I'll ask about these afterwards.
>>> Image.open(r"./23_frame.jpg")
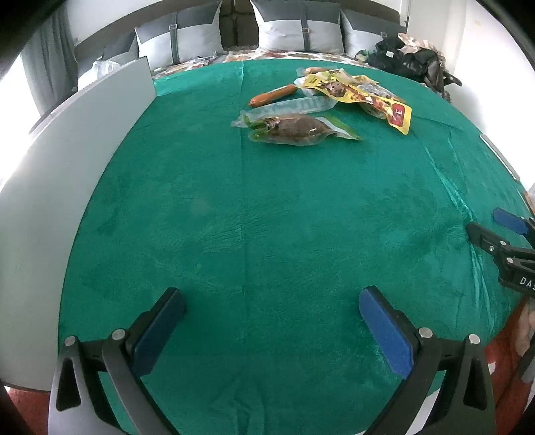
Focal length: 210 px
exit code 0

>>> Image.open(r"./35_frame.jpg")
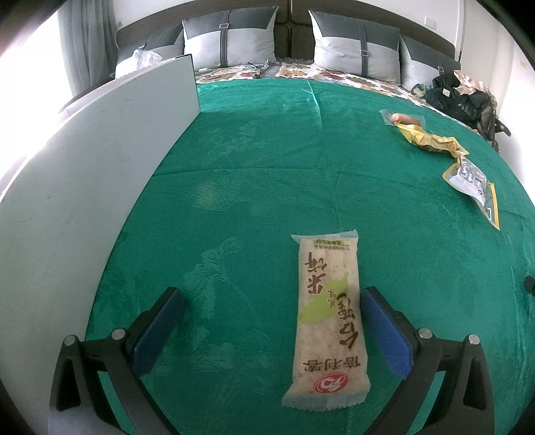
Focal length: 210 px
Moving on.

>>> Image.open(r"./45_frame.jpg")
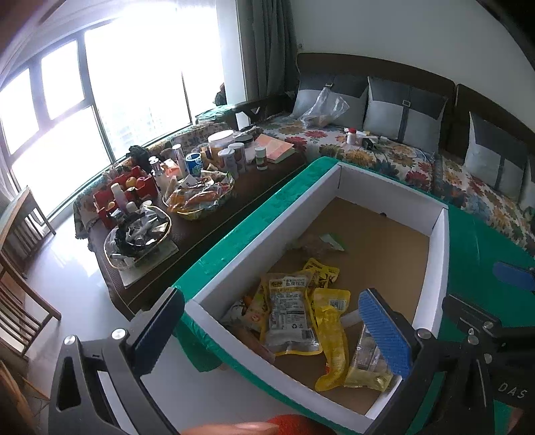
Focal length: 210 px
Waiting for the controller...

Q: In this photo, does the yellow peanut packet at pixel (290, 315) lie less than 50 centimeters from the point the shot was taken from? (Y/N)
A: Y
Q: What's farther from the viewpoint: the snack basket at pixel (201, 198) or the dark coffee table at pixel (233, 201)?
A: dark coffee table
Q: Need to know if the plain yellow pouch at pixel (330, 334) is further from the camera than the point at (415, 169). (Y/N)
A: N
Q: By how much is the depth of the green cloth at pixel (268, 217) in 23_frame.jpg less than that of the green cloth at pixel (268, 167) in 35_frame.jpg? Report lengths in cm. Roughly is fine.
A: 3
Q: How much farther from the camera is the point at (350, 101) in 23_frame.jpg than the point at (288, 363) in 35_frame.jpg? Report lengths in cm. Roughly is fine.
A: 13
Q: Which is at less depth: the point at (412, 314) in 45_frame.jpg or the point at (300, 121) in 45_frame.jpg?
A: point at (412, 314) in 45_frame.jpg
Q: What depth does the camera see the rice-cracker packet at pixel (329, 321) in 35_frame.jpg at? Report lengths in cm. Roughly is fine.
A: 9
